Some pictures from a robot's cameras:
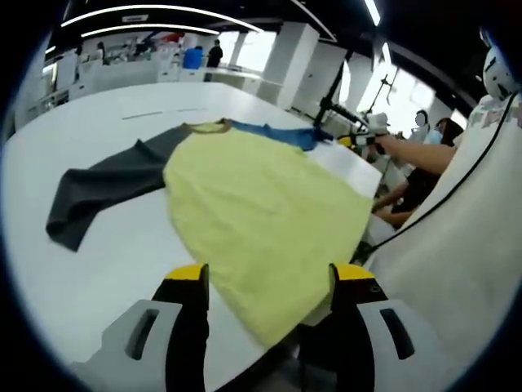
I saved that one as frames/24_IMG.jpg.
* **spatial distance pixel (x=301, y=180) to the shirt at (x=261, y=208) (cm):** 12.9
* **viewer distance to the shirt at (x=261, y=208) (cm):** 24.4
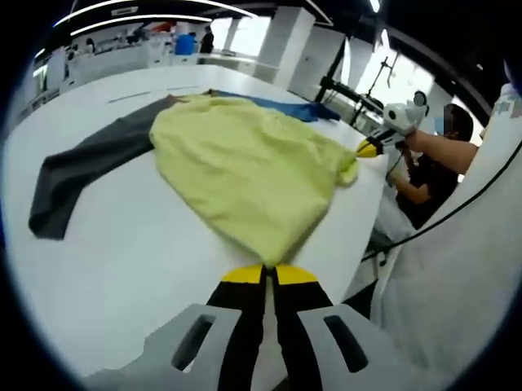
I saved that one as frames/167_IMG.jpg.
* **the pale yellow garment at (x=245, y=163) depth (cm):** 19.8
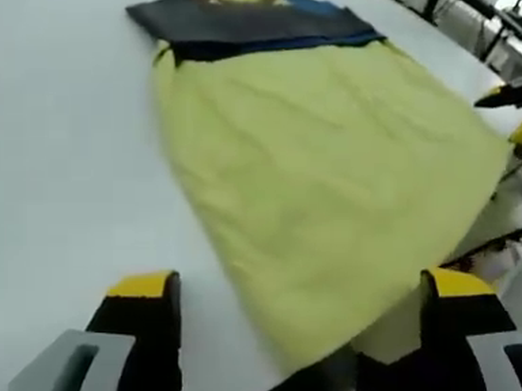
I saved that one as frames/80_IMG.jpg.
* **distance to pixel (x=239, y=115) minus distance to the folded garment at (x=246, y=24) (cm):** -9.0
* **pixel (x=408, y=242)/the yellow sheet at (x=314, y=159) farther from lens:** yellow sheet at (x=314, y=159)
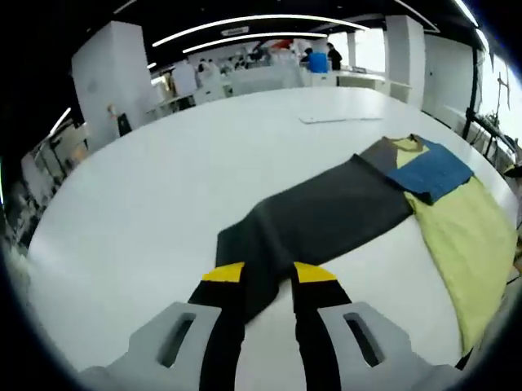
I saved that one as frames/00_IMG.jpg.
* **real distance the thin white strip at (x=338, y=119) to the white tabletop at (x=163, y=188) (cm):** 47.0
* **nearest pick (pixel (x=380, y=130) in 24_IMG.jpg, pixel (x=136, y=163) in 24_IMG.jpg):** pixel (x=136, y=163) in 24_IMG.jpg
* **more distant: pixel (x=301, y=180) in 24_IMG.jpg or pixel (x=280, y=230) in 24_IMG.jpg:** pixel (x=301, y=180) in 24_IMG.jpg
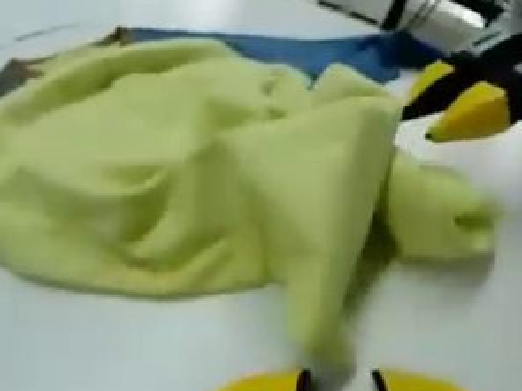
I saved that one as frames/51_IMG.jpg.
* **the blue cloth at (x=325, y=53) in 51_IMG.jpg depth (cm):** 40.1
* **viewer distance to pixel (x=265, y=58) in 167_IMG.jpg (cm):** 338.7
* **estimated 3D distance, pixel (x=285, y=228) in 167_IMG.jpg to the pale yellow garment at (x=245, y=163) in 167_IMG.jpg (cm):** 9.3
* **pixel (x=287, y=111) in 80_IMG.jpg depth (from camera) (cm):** 21.7
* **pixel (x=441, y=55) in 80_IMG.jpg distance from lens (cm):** 40.7
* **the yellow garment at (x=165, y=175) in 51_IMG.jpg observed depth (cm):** 15.8
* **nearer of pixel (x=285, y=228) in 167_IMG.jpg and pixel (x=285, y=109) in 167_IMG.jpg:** pixel (x=285, y=228) in 167_IMG.jpg
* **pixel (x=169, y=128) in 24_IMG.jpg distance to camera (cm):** 34.6
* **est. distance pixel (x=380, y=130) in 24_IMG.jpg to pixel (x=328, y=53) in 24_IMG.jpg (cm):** 485.0
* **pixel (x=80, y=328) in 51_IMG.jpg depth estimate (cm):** 12.0
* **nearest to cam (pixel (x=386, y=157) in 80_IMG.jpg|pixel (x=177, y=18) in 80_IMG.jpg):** pixel (x=386, y=157) in 80_IMG.jpg
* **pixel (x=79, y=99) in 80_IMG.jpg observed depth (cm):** 19.1
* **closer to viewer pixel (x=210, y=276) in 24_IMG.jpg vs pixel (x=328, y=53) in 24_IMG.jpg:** pixel (x=210, y=276) in 24_IMG.jpg
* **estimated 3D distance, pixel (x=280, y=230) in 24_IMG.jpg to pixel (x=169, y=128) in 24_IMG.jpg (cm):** 34.5
